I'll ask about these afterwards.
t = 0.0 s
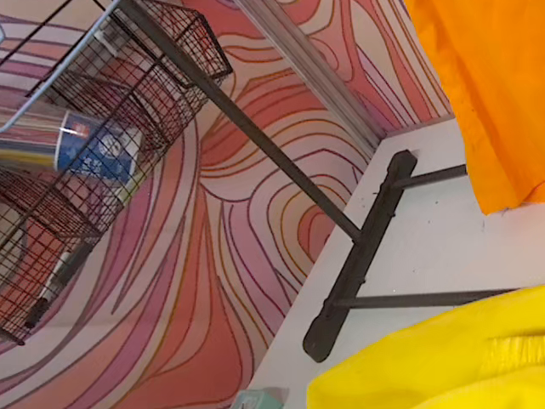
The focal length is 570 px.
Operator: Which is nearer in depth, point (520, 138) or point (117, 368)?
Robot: point (520, 138)
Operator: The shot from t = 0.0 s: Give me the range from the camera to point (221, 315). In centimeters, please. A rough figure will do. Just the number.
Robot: 87
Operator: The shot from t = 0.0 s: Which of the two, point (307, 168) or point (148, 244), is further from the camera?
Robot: point (307, 168)
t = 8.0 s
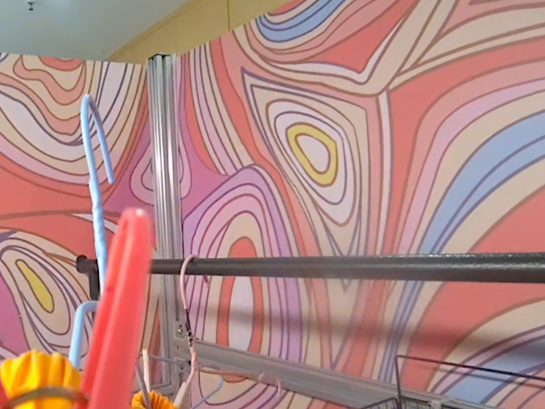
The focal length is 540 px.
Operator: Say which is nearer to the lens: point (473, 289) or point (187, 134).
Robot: point (473, 289)
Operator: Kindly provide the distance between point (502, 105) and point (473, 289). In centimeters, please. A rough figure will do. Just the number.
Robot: 18
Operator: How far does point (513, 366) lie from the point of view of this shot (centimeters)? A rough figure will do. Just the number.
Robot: 67
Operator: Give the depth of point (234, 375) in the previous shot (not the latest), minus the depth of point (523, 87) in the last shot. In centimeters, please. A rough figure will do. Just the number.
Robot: 19
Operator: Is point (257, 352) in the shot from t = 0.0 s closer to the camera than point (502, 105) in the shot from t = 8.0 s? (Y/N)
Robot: N
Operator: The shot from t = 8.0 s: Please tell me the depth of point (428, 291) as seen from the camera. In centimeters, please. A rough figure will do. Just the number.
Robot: 73
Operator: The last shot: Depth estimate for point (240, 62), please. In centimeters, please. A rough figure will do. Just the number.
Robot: 91
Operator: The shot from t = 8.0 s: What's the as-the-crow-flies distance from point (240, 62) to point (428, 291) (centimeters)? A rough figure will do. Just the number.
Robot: 42
